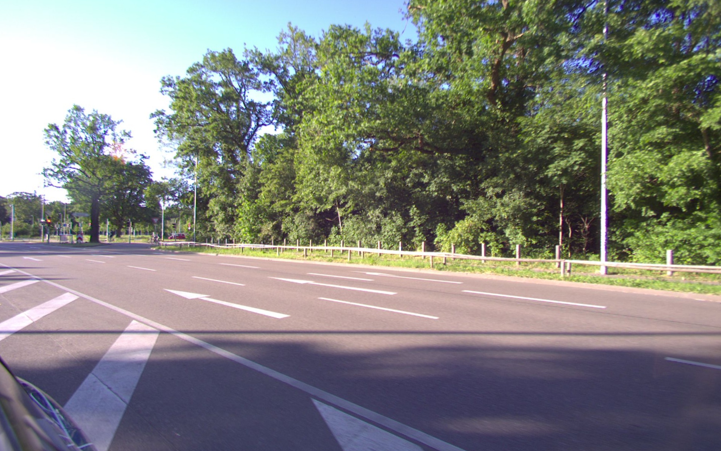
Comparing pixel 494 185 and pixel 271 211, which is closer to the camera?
pixel 494 185

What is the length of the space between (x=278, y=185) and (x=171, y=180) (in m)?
20.4

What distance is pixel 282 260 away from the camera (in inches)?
807

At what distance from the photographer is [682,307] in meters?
7.76

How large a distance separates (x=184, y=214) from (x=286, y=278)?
38.8 m

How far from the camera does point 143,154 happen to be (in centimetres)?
5101

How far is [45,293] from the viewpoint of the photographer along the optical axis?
9.10 meters

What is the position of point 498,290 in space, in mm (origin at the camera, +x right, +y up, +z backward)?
(3520, -1616, -9721)

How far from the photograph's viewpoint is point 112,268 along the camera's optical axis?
15.2 meters

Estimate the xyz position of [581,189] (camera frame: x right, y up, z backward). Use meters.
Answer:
(13.79, 2.20, -23.85)

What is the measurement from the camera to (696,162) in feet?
37.2

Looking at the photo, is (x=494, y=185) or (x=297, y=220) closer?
(x=494, y=185)

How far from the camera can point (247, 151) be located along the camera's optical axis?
41579mm

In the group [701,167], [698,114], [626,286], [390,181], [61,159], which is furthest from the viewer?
[61,159]

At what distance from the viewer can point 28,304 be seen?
25.3ft

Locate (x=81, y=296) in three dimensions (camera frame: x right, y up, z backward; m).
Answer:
(-6.48, -1.61, -8.67)

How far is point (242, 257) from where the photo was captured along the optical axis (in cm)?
2309

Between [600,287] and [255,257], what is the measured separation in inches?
682

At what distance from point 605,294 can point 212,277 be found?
36.8ft

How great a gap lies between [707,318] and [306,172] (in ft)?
81.3

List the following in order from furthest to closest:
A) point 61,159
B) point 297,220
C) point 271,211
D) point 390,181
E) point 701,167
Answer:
point 61,159 > point 271,211 > point 297,220 > point 390,181 > point 701,167

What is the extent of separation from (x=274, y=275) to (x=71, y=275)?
7.32m

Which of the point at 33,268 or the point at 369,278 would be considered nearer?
the point at 369,278
